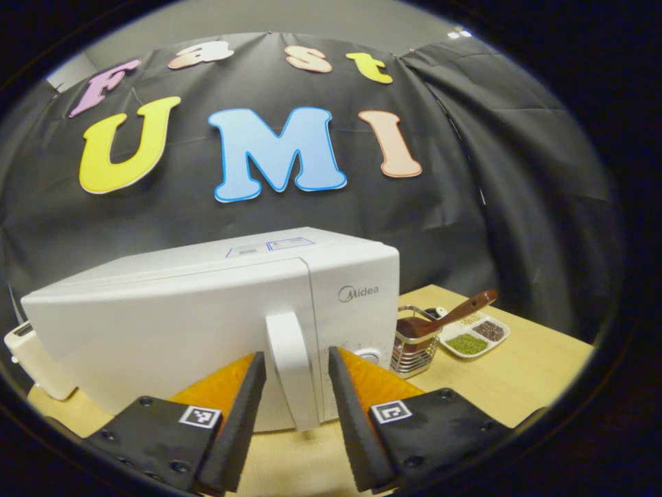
the brown wooden spoon at [456, 313] observed depth: 26.0 cm
the surface at [256, 355] depth from viewpoint: 12.9 cm
the surface at [409, 221] depth (from camera): 68.4 cm
